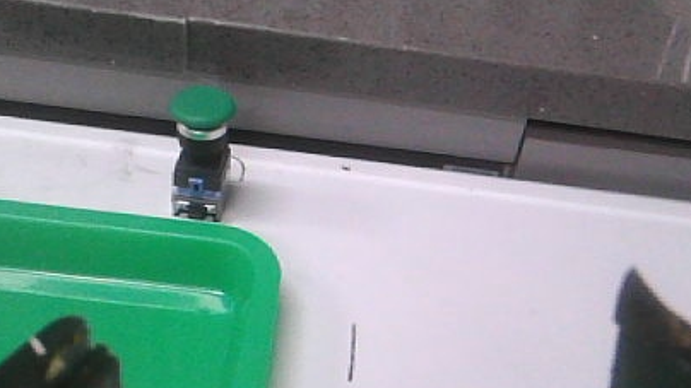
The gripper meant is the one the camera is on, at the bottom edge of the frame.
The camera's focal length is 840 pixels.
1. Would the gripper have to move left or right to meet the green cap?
Left.
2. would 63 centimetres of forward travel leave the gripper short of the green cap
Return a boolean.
False
